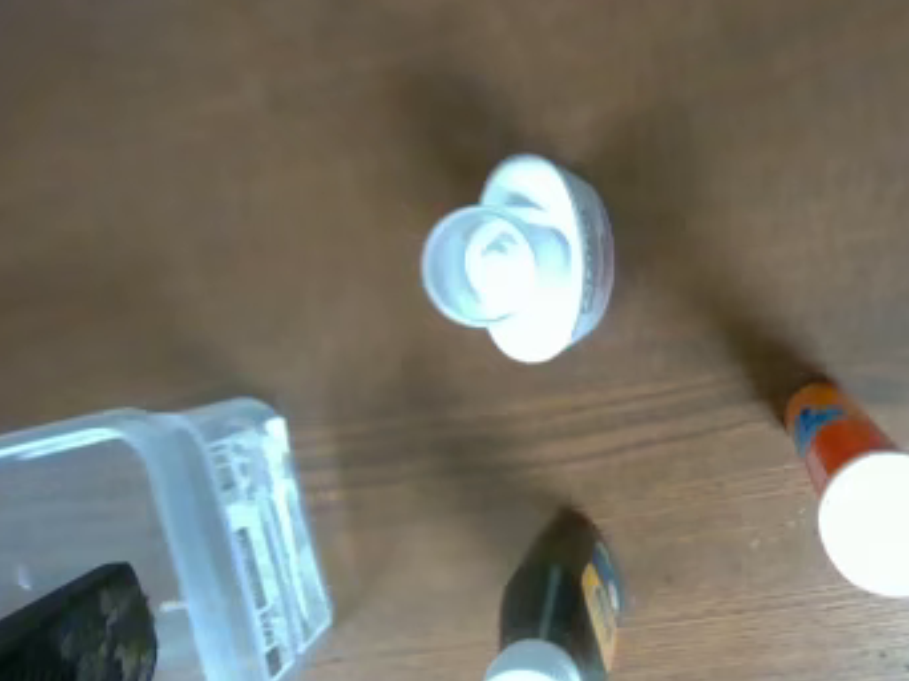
Question: Give me the range from the camera to the container at (894, 506).
Answer: about 20.5 centimeters

Question: What direction, left or right, puts the gripper in line with the container at (894, 506)?
Answer: right

